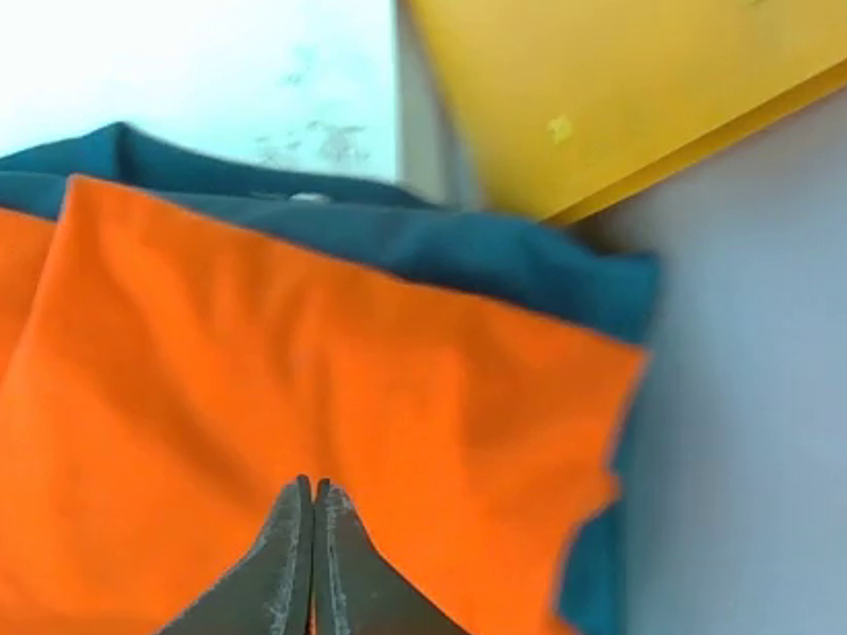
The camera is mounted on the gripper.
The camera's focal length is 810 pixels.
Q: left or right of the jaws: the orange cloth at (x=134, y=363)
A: left
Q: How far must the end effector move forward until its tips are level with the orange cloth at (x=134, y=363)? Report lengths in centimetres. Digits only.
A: 8
